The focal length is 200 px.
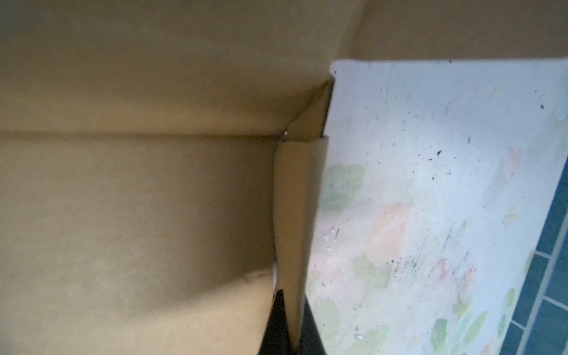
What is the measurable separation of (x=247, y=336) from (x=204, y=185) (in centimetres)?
8.8

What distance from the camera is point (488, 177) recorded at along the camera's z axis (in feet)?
0.65

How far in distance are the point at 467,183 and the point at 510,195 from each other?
0.10m

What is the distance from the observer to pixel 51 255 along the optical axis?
0.07 metres

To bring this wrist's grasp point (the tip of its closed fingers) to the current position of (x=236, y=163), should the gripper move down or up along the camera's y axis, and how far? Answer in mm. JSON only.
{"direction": "up", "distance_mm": 60}

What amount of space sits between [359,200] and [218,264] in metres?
0.09

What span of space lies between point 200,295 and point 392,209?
0.14 metres

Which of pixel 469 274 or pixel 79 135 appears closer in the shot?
pixel 79 135

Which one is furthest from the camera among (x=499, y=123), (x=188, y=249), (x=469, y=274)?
(x=469, y=274)

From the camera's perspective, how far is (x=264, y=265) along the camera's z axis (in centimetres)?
11.1

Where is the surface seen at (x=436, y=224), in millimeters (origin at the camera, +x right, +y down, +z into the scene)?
(132, 34, 176)

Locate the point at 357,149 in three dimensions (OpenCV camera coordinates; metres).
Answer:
(0.044, -0.020, 0.125)

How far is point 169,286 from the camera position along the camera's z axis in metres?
0.09

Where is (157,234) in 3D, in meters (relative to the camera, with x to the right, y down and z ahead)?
(-0.056, 0.020, 0.086)

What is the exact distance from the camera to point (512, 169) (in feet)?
0.70

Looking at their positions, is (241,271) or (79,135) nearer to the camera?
(79,135)

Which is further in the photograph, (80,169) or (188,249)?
(188,249)

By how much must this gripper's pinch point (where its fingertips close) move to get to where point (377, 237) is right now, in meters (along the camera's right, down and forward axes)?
(0.066, -0.014, 0.053)

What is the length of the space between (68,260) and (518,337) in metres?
0.57

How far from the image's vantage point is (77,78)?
2.56 inches

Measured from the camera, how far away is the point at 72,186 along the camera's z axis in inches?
2.82

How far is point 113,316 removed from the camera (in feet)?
0.28

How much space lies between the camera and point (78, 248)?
7.6 centimetres

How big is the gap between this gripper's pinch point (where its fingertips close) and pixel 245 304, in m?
0.03

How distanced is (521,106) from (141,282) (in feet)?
1.09

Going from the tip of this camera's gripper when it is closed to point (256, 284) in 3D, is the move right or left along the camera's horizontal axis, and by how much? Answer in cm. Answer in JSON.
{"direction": "left", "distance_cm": 1.8}

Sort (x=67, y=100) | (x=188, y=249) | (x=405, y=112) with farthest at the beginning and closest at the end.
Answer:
(x=405, y=112) > (x=188, y=249) > (x=67, y=100)
